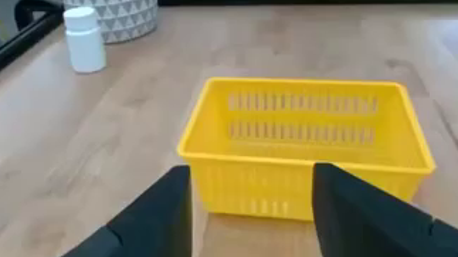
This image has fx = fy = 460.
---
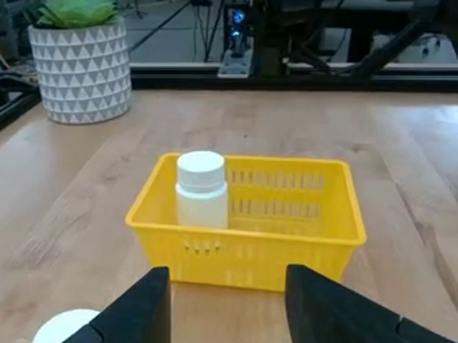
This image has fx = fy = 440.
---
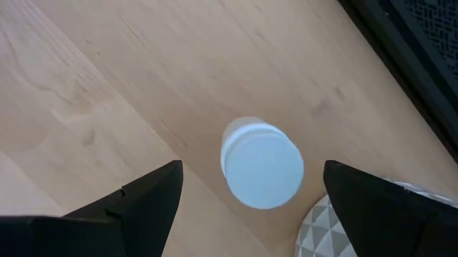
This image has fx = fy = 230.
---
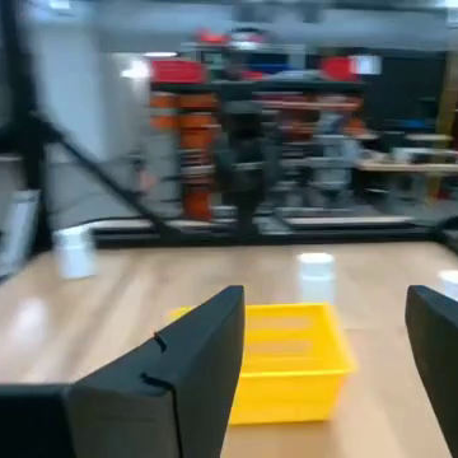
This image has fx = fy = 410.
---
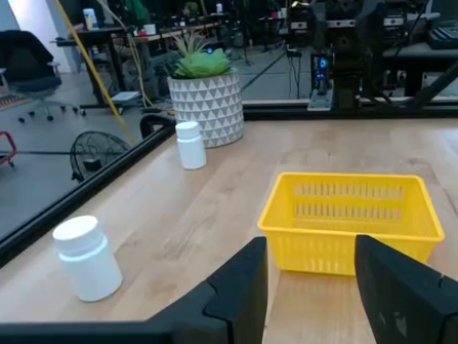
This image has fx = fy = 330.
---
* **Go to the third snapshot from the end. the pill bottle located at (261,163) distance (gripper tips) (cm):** 1
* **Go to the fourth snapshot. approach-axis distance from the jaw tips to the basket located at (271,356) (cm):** 24
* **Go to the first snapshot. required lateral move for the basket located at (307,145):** right
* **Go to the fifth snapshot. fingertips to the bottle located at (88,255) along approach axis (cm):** 15
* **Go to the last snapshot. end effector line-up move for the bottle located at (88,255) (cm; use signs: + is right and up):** [-18, -10]
